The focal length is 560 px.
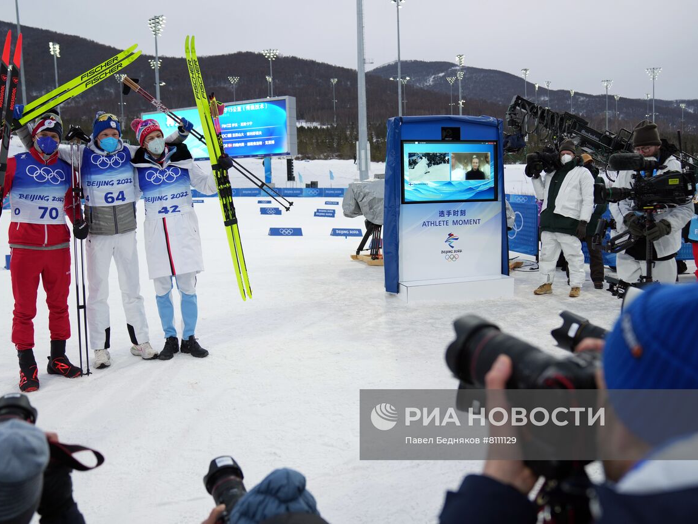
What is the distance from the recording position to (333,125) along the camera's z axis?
65045 millimetres

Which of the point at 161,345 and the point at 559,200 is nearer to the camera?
the point at 161,345

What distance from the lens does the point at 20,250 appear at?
378 cm

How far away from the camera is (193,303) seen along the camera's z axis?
4.38 meters

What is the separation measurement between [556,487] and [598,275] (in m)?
6.14

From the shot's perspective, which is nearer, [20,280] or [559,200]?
[20,280]

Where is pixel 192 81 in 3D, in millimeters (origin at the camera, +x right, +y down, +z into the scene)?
(-1397, -1616, 5031)

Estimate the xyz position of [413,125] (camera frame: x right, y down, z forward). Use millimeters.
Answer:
(675, -1417, 5800)

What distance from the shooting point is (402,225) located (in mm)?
5928

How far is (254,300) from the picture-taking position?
602 centimetres

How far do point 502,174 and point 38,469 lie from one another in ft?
18.5

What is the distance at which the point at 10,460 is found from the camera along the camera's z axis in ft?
3.73

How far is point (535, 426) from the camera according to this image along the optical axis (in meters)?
0.81

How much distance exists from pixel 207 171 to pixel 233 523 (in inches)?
140

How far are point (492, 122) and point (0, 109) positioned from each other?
14.9 feet

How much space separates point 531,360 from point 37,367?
408 centimetres

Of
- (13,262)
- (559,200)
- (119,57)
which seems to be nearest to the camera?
(13,262)

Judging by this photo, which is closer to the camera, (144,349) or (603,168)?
(144,349)

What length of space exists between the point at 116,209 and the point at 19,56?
1.24m

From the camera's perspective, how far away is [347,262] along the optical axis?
8346 millimetres

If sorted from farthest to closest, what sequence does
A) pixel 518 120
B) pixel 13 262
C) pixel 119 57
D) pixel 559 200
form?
1. pixel 518 120
2. pixel 559 200
3. pixel 119 57
4. pixel 13 262

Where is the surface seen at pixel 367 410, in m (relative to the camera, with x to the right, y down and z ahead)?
(0.11, 0.84, 3.18)

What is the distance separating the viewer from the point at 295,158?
49.3m
